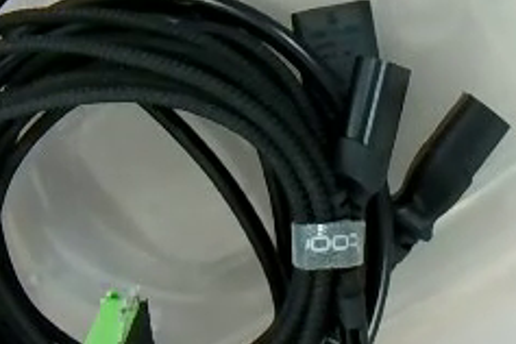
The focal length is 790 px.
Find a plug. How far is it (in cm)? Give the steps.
Location: (445, 168)
Edges: (398, 230), (489, 108)
Size in the image = √((489 − 398)² + (230 − 108)²) = 152 px
Actual size ≈ 4.3 cm
Depth = focal length × actual size / size in the image = 790 × 4.3 / 152 = 22.3 cm
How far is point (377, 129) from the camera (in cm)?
19.2
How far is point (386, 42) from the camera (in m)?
0.24
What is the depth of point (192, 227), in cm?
25.1
